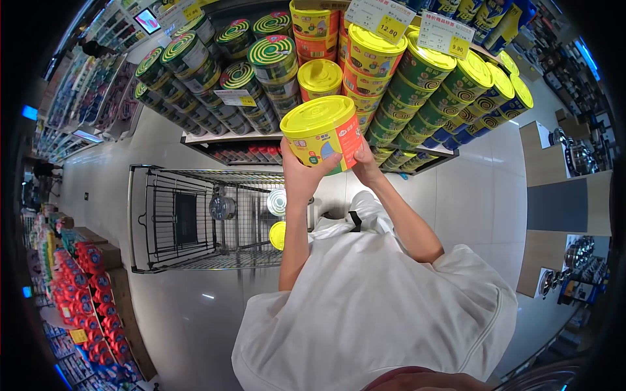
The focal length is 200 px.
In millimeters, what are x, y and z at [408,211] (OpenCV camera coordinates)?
(195, 17, 408)

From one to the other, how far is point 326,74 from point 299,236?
1.573ft

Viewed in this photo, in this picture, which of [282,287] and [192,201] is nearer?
[282,287]

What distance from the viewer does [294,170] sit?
348 millimetres

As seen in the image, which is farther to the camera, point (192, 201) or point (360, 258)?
point (192, 201)

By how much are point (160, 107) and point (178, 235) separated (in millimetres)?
628

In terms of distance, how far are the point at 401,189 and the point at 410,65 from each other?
134.1cm

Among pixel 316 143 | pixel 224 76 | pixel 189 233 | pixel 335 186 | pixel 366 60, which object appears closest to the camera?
pixel 316 143

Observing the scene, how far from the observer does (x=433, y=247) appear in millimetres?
389

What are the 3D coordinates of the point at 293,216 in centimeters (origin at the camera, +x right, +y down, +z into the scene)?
(-4.6, 2.4, 36.3)

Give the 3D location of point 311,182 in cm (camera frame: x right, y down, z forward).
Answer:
(-1.2, -3.6, 34.1)

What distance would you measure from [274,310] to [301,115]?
1.156 ft

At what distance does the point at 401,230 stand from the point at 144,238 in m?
0.99

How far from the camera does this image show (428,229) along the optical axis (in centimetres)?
39.6

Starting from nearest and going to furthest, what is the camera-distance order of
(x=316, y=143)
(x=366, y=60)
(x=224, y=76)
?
(x=316, y=143), (x=366, y=60), (x=224, y=76)

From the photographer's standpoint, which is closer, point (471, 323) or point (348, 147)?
point (471, 323)

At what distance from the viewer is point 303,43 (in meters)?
0.46

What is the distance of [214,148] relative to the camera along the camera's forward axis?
1.21 m

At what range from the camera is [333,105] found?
0.33 m

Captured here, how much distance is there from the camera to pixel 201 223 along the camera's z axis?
1005 mm

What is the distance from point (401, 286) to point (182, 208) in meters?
1.03

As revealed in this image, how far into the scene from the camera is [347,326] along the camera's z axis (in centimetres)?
22.6

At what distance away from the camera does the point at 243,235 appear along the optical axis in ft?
5.51
